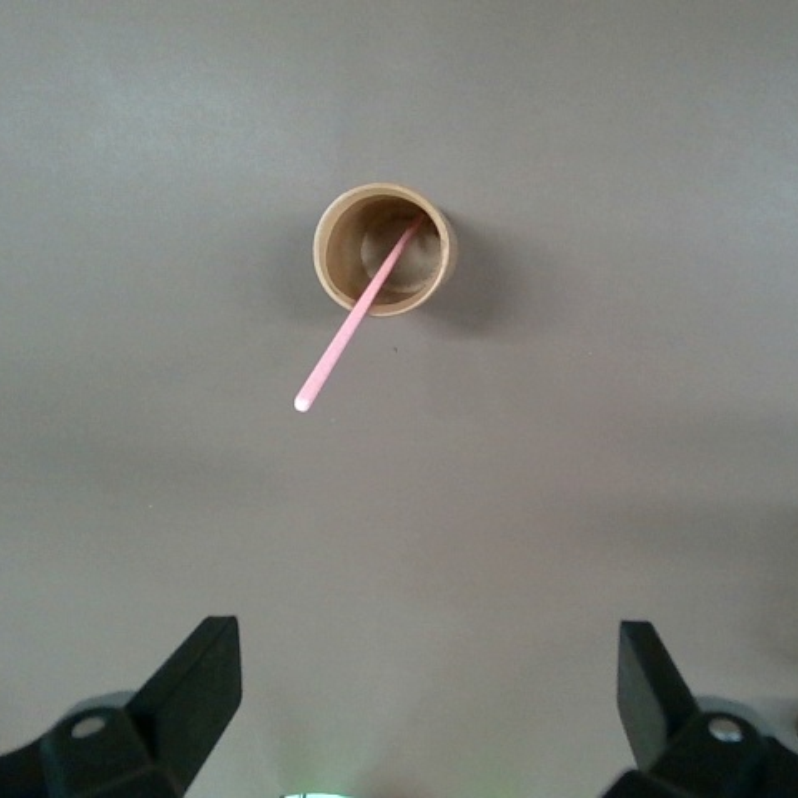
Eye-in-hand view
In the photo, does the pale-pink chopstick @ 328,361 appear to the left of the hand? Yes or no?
Yes
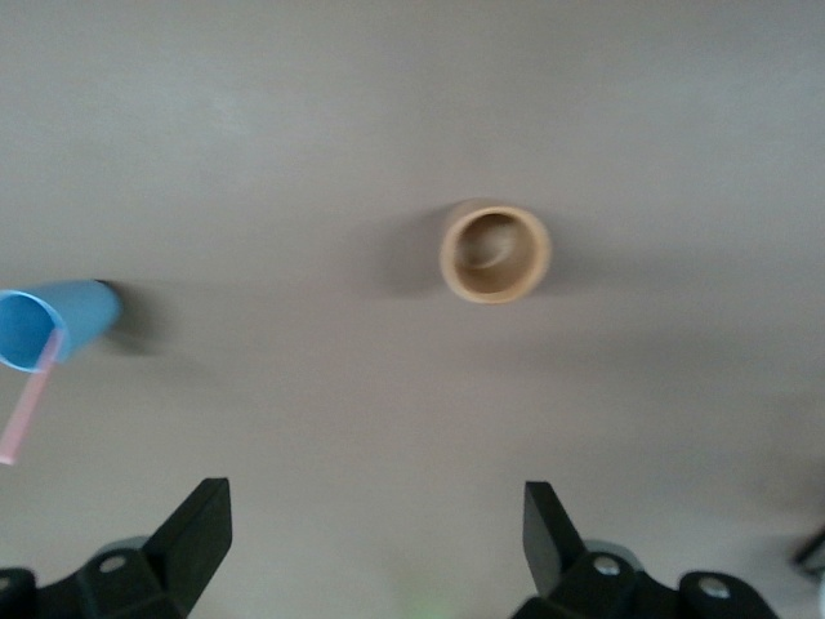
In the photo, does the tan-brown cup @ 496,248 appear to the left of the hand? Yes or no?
No
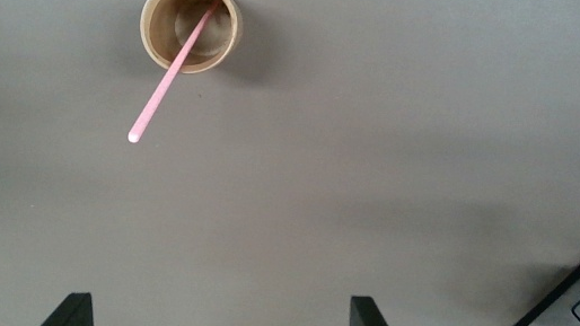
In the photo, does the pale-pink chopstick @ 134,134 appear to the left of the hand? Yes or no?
Yes
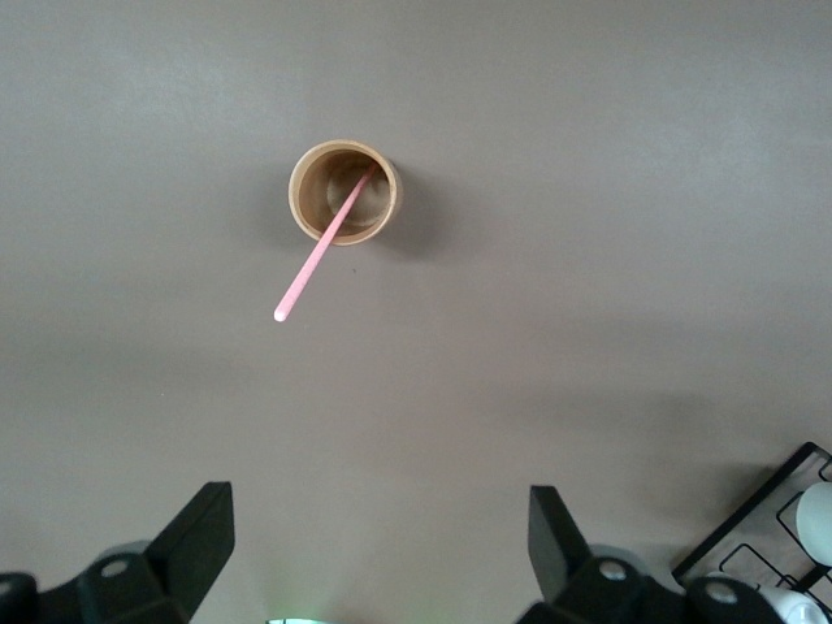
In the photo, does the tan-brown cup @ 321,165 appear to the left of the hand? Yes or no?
Yes
